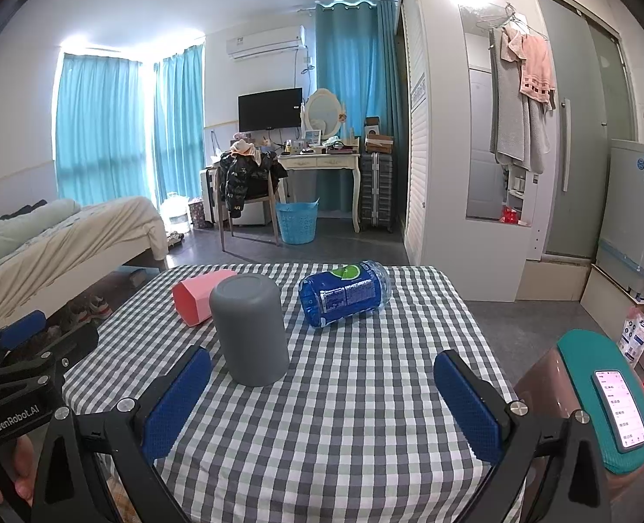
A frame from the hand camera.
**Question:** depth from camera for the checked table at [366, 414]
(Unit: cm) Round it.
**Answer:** 22 centimeters.

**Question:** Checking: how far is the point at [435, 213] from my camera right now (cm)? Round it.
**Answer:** 115 centimeters.

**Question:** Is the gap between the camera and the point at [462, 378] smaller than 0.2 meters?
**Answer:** Yep.

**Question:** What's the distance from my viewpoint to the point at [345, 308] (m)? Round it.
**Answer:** 0.33 meters.

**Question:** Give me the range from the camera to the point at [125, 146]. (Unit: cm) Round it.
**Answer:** 252 centimeters.

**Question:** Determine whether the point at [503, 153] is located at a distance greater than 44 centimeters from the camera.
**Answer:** Yep.

